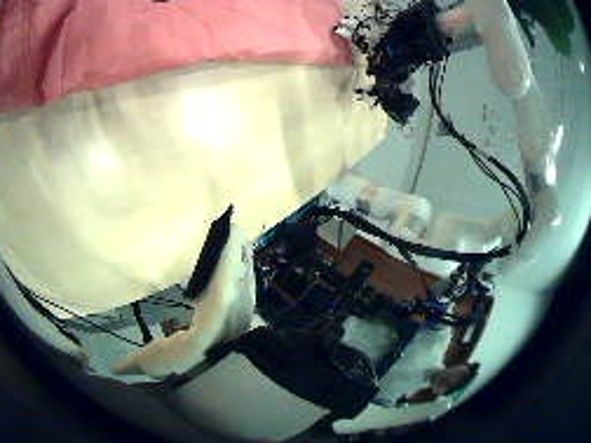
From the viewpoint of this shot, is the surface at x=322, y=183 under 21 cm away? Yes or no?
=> No.
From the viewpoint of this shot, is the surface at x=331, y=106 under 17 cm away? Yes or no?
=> No.
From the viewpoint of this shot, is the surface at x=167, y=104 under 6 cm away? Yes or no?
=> No.
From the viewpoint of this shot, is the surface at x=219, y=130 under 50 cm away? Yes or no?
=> Yes.
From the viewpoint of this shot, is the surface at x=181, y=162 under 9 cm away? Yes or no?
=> No.
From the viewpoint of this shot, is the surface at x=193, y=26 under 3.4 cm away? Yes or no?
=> No.
